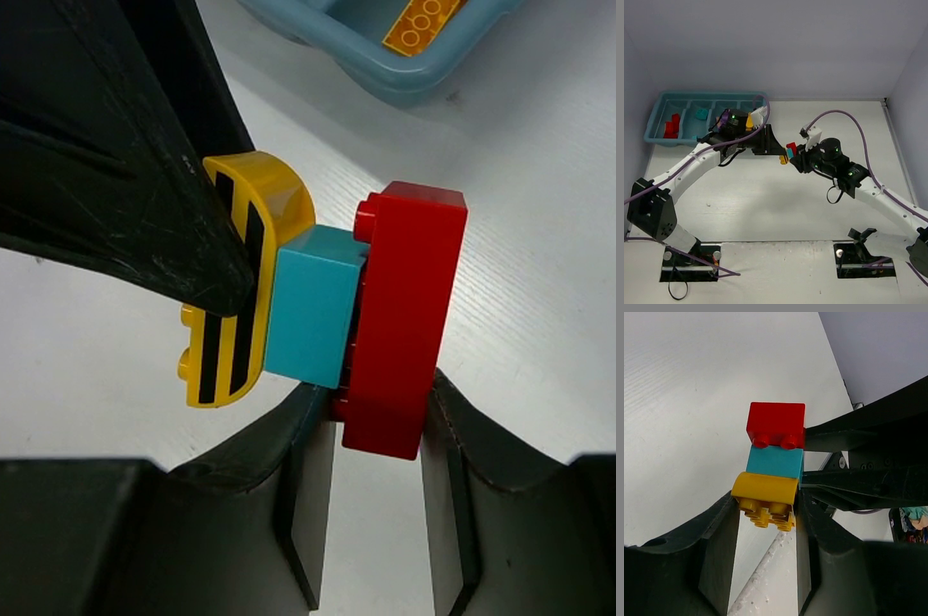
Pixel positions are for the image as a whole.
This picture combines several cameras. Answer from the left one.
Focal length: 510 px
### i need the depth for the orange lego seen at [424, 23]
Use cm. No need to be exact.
38 cm

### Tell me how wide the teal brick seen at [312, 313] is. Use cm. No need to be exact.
2 cm

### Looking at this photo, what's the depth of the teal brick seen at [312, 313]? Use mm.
118 mm

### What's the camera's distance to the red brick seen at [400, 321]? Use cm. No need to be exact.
12 cm

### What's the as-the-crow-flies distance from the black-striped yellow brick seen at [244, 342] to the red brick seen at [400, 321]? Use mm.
39 mm

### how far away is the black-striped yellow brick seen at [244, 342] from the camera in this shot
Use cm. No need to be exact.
12 cm

